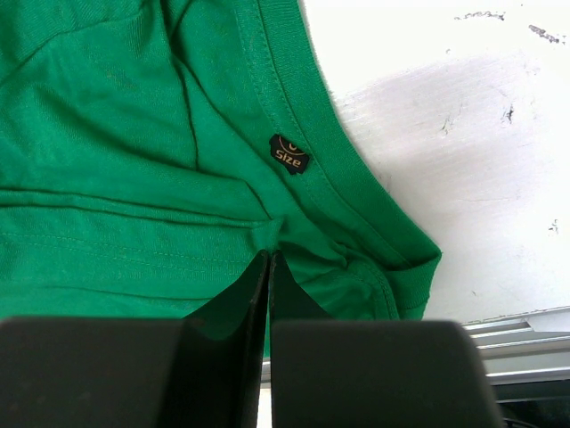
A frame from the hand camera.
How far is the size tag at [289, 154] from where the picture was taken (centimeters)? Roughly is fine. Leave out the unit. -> 14
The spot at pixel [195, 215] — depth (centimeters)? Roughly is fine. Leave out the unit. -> 16
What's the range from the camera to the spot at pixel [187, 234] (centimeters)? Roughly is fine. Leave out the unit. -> 16
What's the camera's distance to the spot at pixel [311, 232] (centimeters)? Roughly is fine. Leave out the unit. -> 15
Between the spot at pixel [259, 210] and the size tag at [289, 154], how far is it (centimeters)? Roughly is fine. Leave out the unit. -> 3
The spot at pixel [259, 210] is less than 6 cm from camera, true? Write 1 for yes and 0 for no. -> 0
